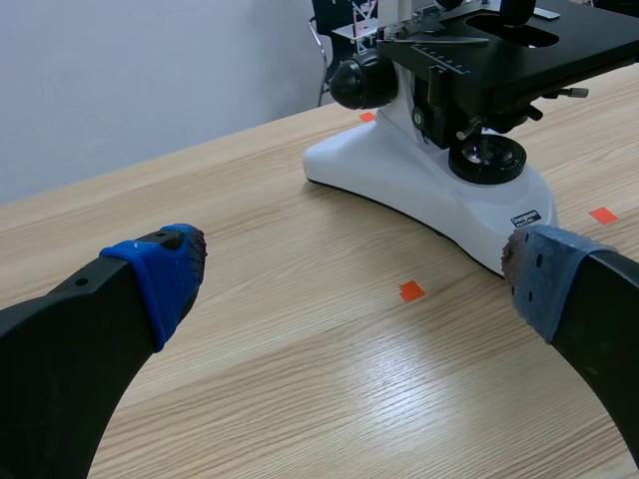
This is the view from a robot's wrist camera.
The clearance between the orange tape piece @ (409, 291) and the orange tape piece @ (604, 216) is 7.7 inches.
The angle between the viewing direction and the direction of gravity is 46 deg.
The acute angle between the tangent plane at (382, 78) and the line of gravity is 15 deg.
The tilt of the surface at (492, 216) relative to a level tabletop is 22 deg.
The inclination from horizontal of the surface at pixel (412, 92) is 87 deg.
